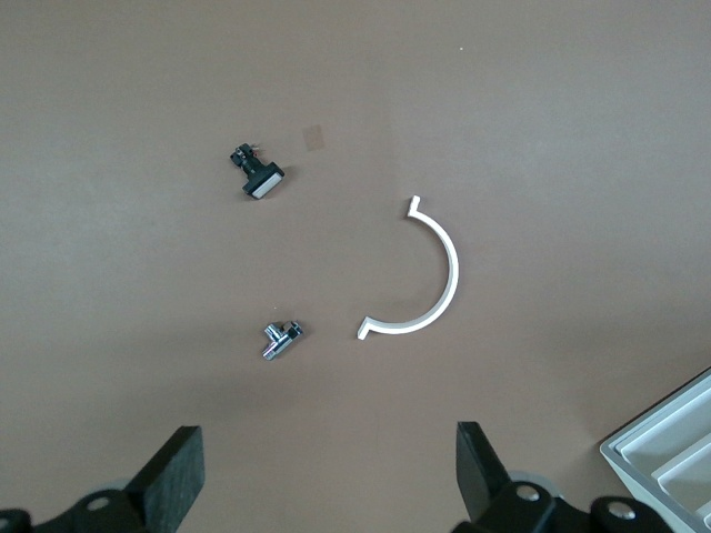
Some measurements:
Between the point at (610, 345) and the point at (667, 508), the nearer to the camera turns out to be the point at (667, 508).
The real-world distance between the point at (366, 191) and the point at (47, 224) is approximately 0.417 meters.
Straight-line distance, the point at (639, 199) to the point at (610, 345): 0.196 meters.
A string stretched from the point at (577, 282) to the point at (667, 508) would measure 0.265 meters.
Measured from the camera, the point at (639, 199) is 0.554 meters away.
The estimated depth of the point at (577, 282) from the camera is 0.565 meters.
The camera sees the point at (366, 191) at a depth of 0.552 meters.
